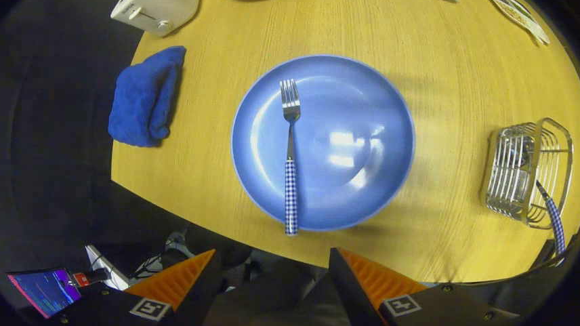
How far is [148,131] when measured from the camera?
0.29m

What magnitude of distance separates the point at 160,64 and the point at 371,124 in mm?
327

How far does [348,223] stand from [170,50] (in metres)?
0.41

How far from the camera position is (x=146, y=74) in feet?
0.86

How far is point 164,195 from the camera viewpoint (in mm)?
345

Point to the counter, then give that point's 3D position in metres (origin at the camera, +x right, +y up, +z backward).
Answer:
[433, 64], at (0.176, 0.136, -0.201)

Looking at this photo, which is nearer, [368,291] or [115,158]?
[368,291]

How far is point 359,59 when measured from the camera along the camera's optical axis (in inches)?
9.16

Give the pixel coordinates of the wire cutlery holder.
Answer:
(515, 173)

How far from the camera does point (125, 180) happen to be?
1.296ft

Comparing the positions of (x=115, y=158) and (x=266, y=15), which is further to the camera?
(x=115, y=158)

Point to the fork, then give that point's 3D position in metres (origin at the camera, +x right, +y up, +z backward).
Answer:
(289, 159), at (0.000, 0.004, -0.247)

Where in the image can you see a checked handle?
[551, 220]

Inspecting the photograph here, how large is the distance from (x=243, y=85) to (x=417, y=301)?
314mm

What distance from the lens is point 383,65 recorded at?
22.4 centimetres

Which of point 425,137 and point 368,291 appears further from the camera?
point 425,137

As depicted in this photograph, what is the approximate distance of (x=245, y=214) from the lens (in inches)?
11.28

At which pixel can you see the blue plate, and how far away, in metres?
[352,112], 0.232 metres

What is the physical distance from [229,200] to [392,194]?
20.9cm

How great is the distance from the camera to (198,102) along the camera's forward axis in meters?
0.31

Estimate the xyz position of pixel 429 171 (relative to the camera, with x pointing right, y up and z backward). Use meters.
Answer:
(0.153, -0.009, -0.210)

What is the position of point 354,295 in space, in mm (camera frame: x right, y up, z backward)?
(36, -79, -94)
